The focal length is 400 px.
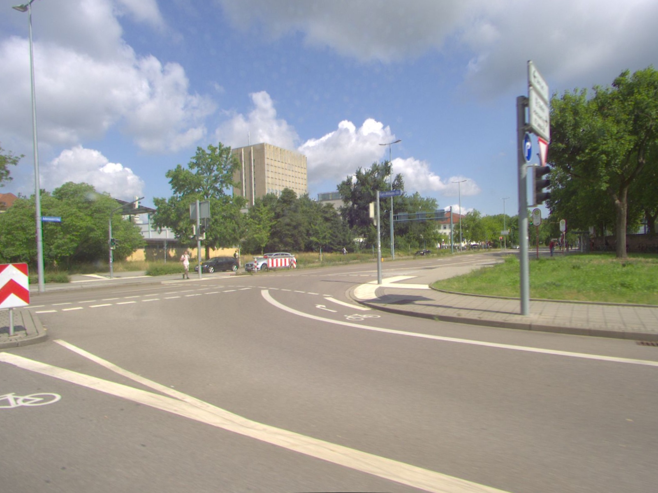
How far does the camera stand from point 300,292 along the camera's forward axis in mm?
14297

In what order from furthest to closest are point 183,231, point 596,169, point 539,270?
point 183,231 > point 596,169 > point 539,270

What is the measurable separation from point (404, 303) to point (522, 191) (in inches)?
163

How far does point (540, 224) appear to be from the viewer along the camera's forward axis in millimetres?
27842

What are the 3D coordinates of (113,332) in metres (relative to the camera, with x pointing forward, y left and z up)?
(8.07, 4.24, -1.63)

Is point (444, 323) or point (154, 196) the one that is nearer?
point (444, 323)

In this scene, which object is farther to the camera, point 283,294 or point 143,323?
point 283,294

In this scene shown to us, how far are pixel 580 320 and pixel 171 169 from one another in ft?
160

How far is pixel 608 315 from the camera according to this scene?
837 cm

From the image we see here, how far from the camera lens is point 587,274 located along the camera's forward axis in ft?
46.3

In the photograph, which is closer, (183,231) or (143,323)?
(143,323)

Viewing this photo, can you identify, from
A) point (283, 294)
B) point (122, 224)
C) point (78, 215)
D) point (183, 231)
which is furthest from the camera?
point (183, 231)

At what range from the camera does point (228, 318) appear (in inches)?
376

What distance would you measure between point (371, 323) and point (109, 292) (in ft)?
41.2

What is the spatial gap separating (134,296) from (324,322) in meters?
8.13

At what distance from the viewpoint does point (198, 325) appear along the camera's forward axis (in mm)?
8794

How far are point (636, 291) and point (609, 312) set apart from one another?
10.2 feet

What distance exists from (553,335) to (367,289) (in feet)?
25.1

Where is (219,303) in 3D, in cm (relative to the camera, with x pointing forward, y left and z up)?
(1203, 323, -162)

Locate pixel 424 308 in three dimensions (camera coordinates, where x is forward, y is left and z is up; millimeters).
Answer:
(10058, -2401, -1511)

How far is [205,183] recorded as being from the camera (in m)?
53.4

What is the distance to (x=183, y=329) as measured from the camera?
27.1 feet

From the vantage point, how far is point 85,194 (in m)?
36.4
